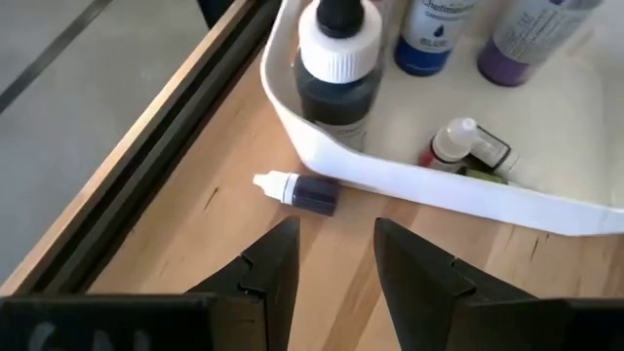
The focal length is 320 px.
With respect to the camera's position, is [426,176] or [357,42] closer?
[357,42]

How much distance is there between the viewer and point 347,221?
17.5cm

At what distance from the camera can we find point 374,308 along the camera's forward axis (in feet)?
0.524

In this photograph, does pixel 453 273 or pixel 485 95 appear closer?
pixel 453 273

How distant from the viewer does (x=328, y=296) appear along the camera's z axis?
162 millimetres

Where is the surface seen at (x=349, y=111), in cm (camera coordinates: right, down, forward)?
(1.5, -2.7, 12.9)

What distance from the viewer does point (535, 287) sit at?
160 millimetres

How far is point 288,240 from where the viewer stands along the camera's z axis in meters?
0.084

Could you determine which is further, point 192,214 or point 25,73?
point 25,73

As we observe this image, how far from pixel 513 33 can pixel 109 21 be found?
1.328 metres

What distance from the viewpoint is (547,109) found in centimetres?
19.2

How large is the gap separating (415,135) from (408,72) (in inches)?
1.71

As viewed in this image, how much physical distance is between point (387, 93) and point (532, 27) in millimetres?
80

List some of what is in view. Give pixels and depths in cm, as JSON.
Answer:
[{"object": "white tub", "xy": [440, 185], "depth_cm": 13.9}]

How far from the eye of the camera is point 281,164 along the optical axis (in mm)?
187

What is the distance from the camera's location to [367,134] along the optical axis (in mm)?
191

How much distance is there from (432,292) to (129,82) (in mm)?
1164

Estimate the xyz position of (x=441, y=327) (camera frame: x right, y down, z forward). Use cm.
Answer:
(2.6, 3.1, 6.5)
